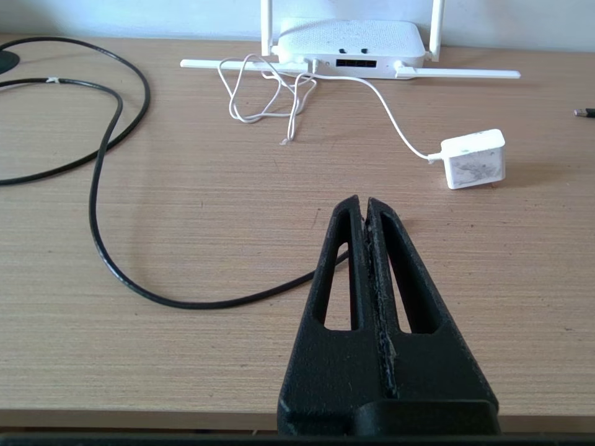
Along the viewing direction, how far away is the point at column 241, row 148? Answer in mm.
490

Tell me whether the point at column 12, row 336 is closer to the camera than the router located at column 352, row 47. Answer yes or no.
Yes

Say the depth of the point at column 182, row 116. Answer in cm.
53.9

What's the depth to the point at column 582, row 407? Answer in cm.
27.2

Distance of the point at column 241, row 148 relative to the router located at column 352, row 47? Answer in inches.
9.4

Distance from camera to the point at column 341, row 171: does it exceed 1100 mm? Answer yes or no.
No

